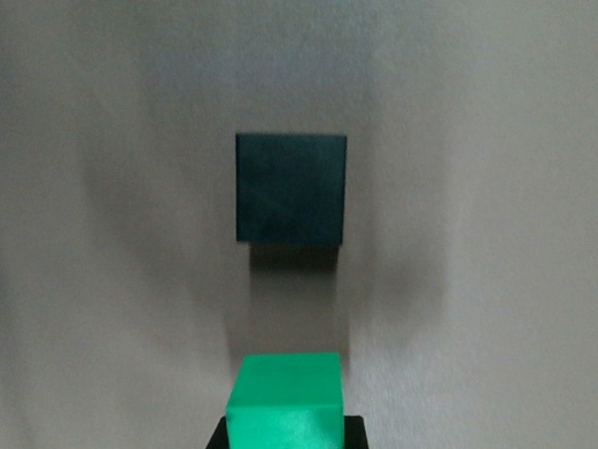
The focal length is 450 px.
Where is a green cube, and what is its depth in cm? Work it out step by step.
Position in the image: (286, 442)
Endpoints: (228, 430), (344, 426)
Apparent size = sqrt((344 - 228)^2 + (430 - 426)^2) = 116 px
Physical size ≈ 3.4 cm
Distance = focal length * physical size / apparent size = 450 * 3.4 / 116 = 13.2 cm
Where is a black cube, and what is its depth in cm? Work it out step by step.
Position in the image: (292, 187)
Endpoints: (289, 244), (291, 134)
Apparent size = sqrt((291 - 289)^2 + (244 - 134)^2) = 110 px
Physical size ≈ 3.3 cm
Distance = focal length * physical size / apparent size = 450 * 3.3 / 110 = 13.5 cm
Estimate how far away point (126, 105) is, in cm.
16.8
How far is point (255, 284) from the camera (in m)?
0.180
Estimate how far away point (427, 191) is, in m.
0.171
